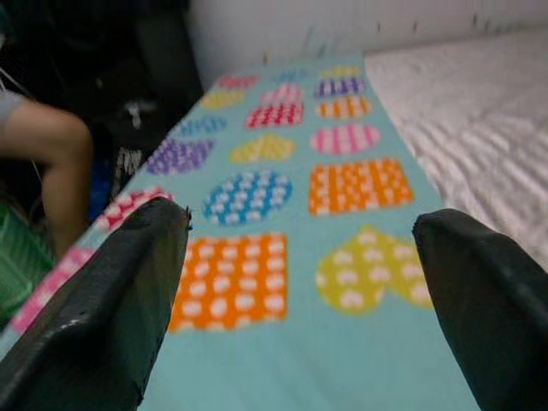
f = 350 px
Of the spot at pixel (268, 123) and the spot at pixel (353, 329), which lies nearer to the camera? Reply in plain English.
Comparing how far the spot at pixel (268, 123) and the spot at pixel (353, 329) are from the camera, the nearer is the spot at pixel (353, 329).
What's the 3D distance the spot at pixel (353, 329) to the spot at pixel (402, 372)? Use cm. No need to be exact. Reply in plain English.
As the crow flies, the spot at pixel (353, 329) to the spot at pixel (402, 372) is 5 cm.
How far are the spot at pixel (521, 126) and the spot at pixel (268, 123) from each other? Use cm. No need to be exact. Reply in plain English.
The direct distance between the spot at pixel (521, 126) and the spot at pixel (268, 123) works out to 46 cm.
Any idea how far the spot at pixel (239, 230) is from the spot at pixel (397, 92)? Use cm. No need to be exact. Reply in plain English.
Going straight from the spot at pixel (239, 230) to the spot at pixel (397, 92) covers 57 cm.
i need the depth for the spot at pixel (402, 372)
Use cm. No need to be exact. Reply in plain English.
The distance between the lens and the spot at pixel (402, 372) is 25 cm.
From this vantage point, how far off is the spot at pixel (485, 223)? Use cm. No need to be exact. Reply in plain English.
The depth of the spot at pixel (485, 223) is 38 cm.
